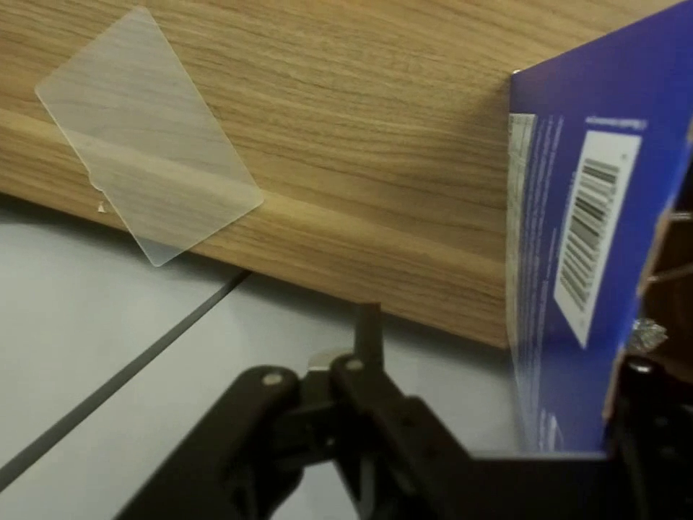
How far from the camera would you say the spot at (107,357) is? A rough figure will do.
26 centimetres.

How far from the camera would you say the spot at (122,353) is? A rough figure will do.
27 centimetres, roughly.

What's the camera's distance to the spot at (333,306)? A rough figure will do.
Depth: 39 centimetres.

What's the range from the camera to the spot at (8,186)? A rough figure will do.
Close to 36 centimetres.

In three-dimensional space, how far apart are the spot at (107,357) and the spot at (1,162)? A rough figure will do.
Approximately 18 centimetres.

